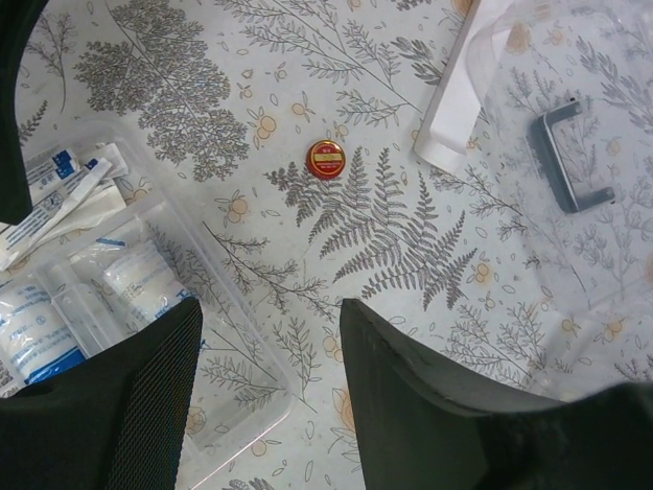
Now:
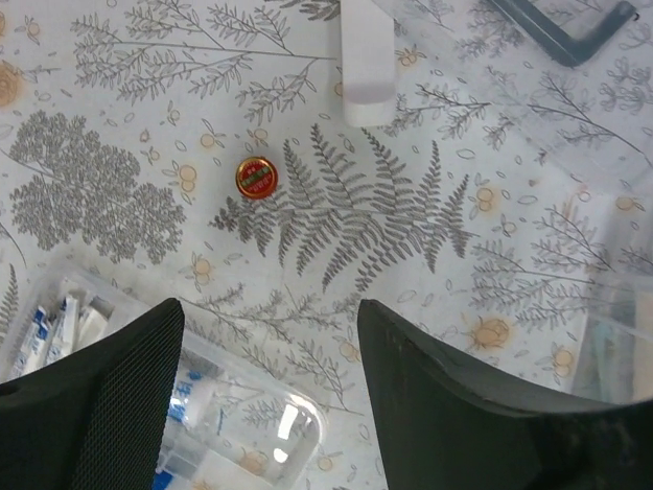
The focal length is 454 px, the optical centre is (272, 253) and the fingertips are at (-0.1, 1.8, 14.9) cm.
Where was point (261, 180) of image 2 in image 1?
[330, 163]
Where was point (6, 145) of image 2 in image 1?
[113, 2]
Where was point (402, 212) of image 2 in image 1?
[421, 250]
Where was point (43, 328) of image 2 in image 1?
[70, 166]
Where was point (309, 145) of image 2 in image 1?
[375, 161]
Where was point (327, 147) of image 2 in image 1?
[388, 170]
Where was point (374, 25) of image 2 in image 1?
[467, 105]
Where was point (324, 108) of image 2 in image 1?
[399, 141]
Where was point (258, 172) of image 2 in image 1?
[330, 155]
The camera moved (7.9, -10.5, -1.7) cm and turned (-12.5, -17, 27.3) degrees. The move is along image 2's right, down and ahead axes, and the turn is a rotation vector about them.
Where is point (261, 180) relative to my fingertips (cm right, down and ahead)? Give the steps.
Match in image 1: (330, 163)
Lens distortion: small
Without the rotation = (330, 163) rotated by (12.5, 17, -27.3) degrees = (399, -9)
Shift in y = -9 − 180 = -189 px
Pixels from centre = -9 − 253 = -262 px
Depth = (focal length × move down − pixels from centre × move ahead) / shift = (454 × (-10.5) − (-262) × (-1.7)) / (-189) = (-4767 − 445.4) / (-189) = -5212.4 / (-189) = 27.6 cm
Right of the camera = (x − centre x) × depth / focal length = (261 − 272) × 27.6 / 454 = -0.7 cm
Down from the camera = (y − centre y) × depth / focal length = (180 − 253) × 27.6 / 454 = -4.4 cm
Offset = (right, down, depth) − fingertips = (-0.7, -4.4, 27.6) − (-0.1, 1.8, 14.9) = (-0.6, -6.2, 12.7) cm
Would the fingertips close on that exact spot? no
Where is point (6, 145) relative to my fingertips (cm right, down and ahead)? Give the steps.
Match in image 1: (113, 2)
Lens distortion: small
Without the rotation = (113, 2) rotated by (12.5, 17, -27.3) degrees = (117, -30)
Shift in y = -30 − 145 = -175 px
Pixels from centre = -30 − 253 = -283 px
Depth = (focal length × move down − pixels from centre × move ahead) / shift = (454 × (-10.5) − (-283) × (-1.7)) / (-175) = (-4767 − 481.1) / (-175) = -5248.1 / (-175) = 30.0 cm
Right of the camera ≈ -17.8 cm
Down from the camera ≈ -7.2 cm
Offset = (right, down, depth) − fingertips = (-17.8, -7.2, 30.0) − (-0.1, 1.8, 14.9) = (-17.7, -9.0, 15.1) cm
Would the fingertips close on that exact spot? no
